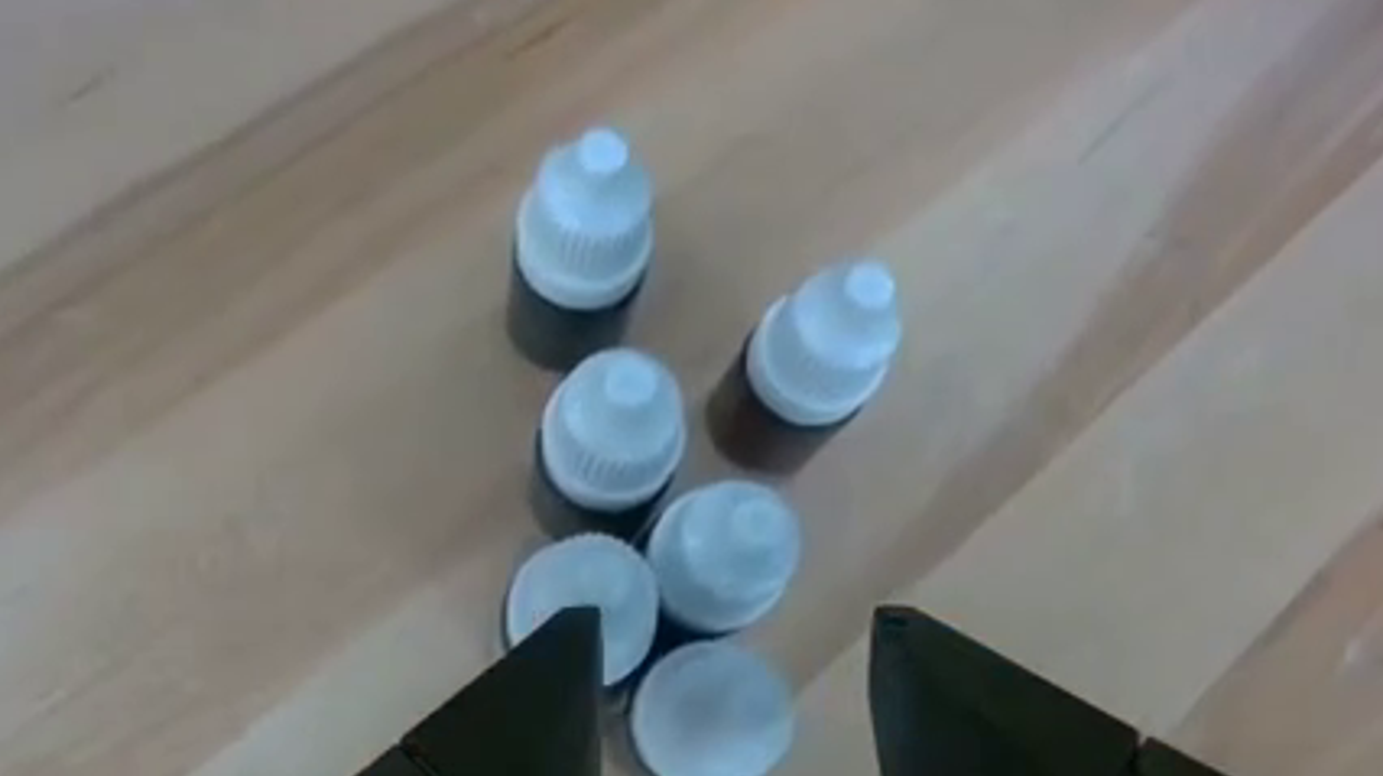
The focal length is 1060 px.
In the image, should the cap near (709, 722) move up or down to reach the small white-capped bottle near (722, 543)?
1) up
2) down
1)
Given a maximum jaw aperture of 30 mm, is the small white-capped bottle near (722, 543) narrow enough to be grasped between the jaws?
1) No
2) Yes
2)
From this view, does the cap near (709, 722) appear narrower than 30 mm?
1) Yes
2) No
1)
